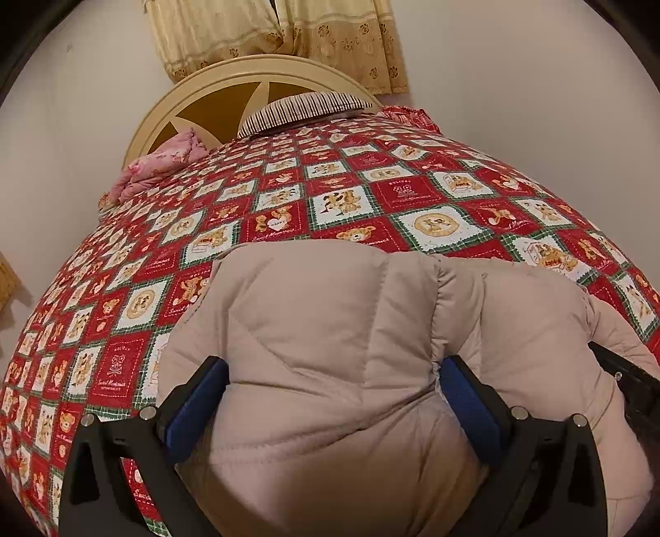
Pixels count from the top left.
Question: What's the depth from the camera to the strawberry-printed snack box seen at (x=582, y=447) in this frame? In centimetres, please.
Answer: Not in view

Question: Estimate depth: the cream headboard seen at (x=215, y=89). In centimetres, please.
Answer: Around 98.4 centimetres

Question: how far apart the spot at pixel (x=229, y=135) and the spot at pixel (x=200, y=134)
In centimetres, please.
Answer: Around 18.4 centimetres

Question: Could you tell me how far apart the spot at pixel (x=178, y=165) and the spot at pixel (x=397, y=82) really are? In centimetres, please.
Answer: Around 128.6 centimetres

